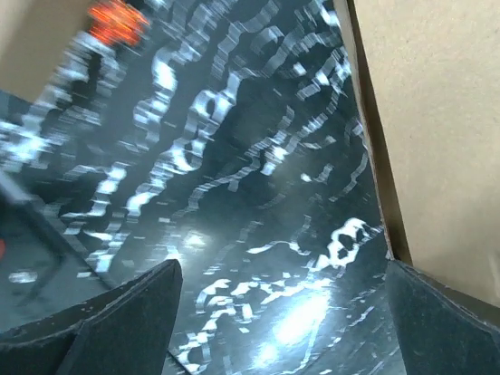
For the cardboard @ (33, 31), what's the left/right correction for the gripper? Reply in plain English.
Roughly 0.207 meters to the left.

In the approach direction, what's the distance between the fingertips and the cardboard @ (33, 31)? Reply in plain English.
About 0.229 meters.

